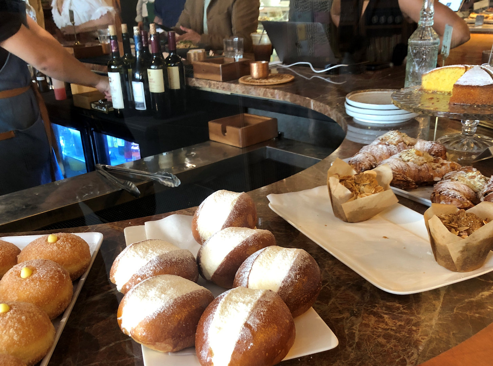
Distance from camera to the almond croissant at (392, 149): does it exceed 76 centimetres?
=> Yes
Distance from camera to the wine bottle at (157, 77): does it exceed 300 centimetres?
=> No
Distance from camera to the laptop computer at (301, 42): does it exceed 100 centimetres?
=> Yes
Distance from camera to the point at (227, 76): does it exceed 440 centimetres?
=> No
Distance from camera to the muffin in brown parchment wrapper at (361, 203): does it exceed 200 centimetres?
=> No
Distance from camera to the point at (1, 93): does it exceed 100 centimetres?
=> Yes
